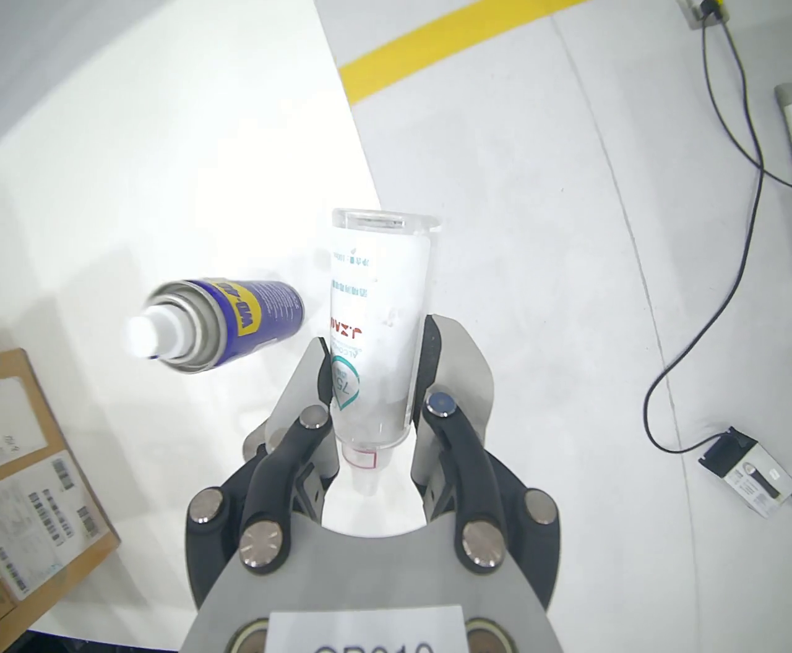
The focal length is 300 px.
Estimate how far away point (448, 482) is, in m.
0.073
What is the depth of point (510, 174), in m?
0.712
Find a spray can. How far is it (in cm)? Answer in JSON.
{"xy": [196, 325], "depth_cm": 12.6}
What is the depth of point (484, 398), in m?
0.093
